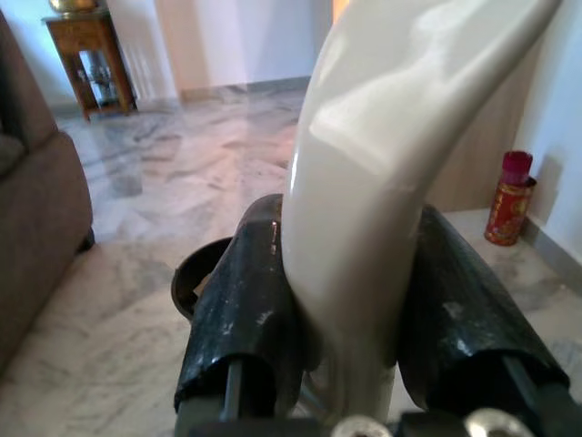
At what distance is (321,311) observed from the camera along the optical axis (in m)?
0.07

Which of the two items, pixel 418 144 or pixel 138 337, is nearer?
pixel 418 144

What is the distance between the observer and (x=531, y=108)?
1.13 m

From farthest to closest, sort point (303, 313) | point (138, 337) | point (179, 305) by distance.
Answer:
point (138, 337), point (179, 305), point (303, 313)

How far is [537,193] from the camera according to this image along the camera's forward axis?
44.91 inches

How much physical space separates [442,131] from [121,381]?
1.07 metres

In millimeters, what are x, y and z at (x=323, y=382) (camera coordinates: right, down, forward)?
(6, 34, 73)

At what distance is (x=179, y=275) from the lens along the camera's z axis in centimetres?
85.9

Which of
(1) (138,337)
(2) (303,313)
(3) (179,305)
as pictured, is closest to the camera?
(2) (303,313)

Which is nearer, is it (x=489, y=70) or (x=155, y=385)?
(x=489, y=70)

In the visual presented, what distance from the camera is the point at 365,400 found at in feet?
0.24

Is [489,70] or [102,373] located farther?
[102,373]

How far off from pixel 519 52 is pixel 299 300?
0.212 feet

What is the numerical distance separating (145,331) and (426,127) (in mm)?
1128

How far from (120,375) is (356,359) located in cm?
106.5

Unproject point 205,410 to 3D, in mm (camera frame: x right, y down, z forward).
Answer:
(-20, 45, 82)

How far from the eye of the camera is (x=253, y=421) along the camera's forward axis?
8.5 centimetres

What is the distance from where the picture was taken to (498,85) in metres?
0.08

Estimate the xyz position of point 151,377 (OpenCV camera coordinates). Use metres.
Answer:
(-0.363, 0.426, 0.934)

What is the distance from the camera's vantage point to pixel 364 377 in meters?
0.07

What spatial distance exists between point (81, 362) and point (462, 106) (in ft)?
3.83

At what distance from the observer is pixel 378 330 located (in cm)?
6.7

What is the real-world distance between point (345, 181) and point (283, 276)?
3.1cm
